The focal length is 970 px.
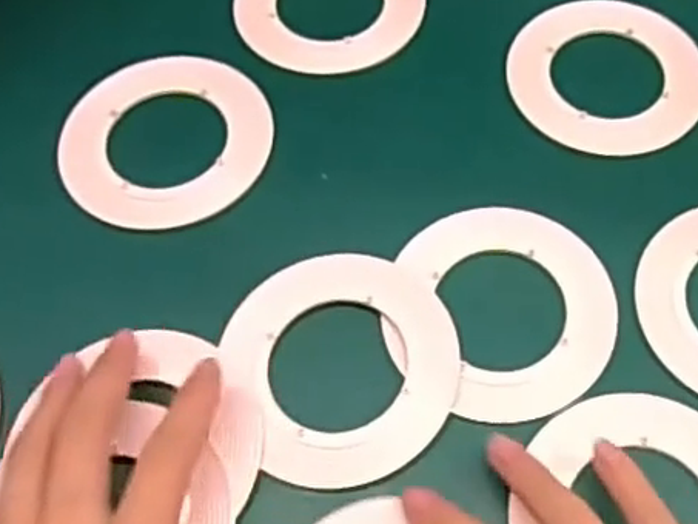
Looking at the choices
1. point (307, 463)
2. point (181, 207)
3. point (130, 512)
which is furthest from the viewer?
point (181, 207)

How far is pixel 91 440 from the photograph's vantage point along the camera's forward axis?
371mm

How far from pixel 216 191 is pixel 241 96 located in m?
0.057

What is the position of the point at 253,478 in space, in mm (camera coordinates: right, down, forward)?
(-37, 86, 400)

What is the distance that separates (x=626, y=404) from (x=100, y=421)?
0.687ft

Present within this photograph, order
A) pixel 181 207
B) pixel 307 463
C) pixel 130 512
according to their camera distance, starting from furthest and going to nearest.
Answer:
pixel 181 207
pixel 307 463
pixel 130 512

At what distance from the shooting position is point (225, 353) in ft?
1.392

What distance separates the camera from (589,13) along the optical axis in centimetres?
50.2

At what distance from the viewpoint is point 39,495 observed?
358mm

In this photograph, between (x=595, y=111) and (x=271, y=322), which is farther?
(x=595, y=111)

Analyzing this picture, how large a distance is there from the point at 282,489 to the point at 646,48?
287mm

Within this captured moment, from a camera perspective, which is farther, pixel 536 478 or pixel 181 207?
pixel 181 207

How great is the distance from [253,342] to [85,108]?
16.0cm

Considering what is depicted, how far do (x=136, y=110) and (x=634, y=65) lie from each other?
256 mm

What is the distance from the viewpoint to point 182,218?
0.463 meters

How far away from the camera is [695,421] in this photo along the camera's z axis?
15.59 inches

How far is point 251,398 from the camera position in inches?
16.22

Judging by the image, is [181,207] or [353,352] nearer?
[353,352]

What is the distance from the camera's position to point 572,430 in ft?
1.306

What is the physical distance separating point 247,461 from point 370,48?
0.739ft

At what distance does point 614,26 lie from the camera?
499mm

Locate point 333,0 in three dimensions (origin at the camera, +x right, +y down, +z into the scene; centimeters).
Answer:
(-0.8, -14.3, 52.1)

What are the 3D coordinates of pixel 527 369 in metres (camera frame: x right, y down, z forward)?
(0.077, 0.046, 0.413)
